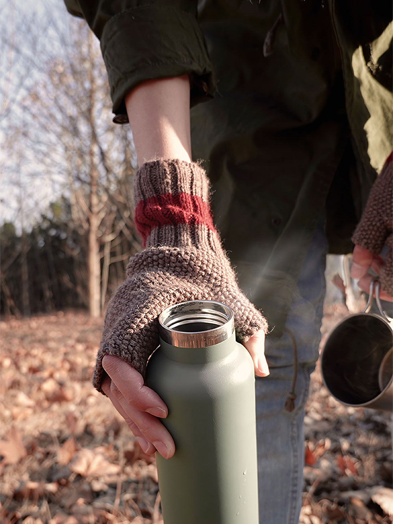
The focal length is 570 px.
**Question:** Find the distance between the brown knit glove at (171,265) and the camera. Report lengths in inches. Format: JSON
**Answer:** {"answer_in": 18.3}

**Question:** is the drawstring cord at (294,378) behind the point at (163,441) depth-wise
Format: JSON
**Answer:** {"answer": true}

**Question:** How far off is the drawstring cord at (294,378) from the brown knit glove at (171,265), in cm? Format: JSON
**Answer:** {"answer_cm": 24.0}

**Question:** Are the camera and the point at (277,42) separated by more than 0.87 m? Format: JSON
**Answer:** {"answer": false}

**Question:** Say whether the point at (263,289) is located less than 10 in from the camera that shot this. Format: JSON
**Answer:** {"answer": false}

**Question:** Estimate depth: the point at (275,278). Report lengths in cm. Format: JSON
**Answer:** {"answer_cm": 61.0}

